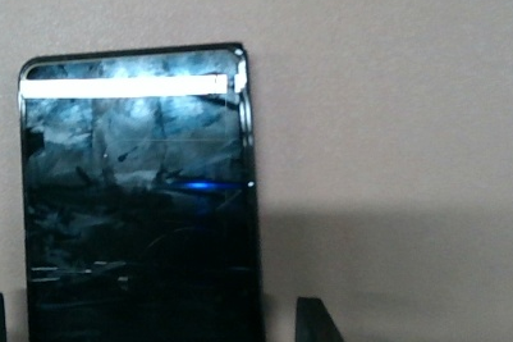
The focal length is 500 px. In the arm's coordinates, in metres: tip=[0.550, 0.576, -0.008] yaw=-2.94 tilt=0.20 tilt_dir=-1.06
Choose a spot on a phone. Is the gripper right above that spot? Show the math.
Phone: at (142, 254)
Spot straight below the gripper: (154, 309)
Gap right in the image ≈ -0.001 m
Gap up in the image ≈ 0.021 m
Image right, in the arm's axes = (cos(yaw), sin(yaw)) = (cos(-2.94), sin(-2.94)) = (-0.980, -0.200)
Image up, in the arm's axes = (-sin(yaw), cos(yaw)) = (0.200, -0.980)
Move = gap right × image right + gap up × image up = -0.001 × (-0.980, -0.200) + 0.021 × (0.200, -0.980) = (0.005, -0.020) m
Target = tip + move = (0.550, 0.576) + (0.005, -0.020) = (0.555, 0.556) m
Distance to move = √(0.005² + (-0.020)²) = 0.021 m
Lined up (within 0.02 m)? 0.021 ≥ 0.02, so no
